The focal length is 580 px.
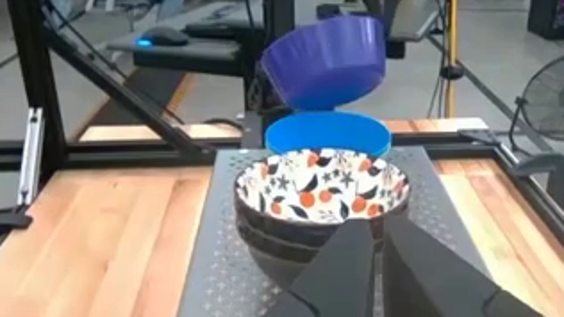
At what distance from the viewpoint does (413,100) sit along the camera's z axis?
130.04 inches

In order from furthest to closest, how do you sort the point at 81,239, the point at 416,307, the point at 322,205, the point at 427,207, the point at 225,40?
the point at 225,40
the point at 81,239
the point at 427,207
the point at 322,205
the point at 416,307

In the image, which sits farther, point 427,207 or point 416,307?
point 427,207

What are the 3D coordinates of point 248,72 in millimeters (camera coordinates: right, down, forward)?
(-74, -204, 1361)

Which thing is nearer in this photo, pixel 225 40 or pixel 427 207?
pixel 427 207

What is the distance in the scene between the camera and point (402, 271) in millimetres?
84

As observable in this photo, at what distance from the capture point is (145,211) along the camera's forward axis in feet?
2.737

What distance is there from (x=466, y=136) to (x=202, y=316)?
73.5 centimetres

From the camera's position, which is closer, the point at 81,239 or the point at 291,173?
the point at 291,173

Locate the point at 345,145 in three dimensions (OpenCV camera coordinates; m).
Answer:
(0.062, -0.013, 0.556)

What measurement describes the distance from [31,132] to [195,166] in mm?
249

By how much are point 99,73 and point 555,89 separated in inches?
98.23

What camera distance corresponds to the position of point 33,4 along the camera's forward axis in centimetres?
84.3

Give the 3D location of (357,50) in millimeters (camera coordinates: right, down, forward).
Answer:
(71, -100, 530)

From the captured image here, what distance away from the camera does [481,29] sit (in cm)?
511.9

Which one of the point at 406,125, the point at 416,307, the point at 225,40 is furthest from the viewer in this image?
the point at 225,40

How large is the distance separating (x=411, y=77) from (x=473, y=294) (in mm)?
3750

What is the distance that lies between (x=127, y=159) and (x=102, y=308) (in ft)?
1.172

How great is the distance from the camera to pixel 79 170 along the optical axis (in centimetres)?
95.3

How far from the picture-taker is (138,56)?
141.7 centimetres

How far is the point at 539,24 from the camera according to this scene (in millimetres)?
4925

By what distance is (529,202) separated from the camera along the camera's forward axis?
32.52 inches

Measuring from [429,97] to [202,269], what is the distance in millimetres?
3089
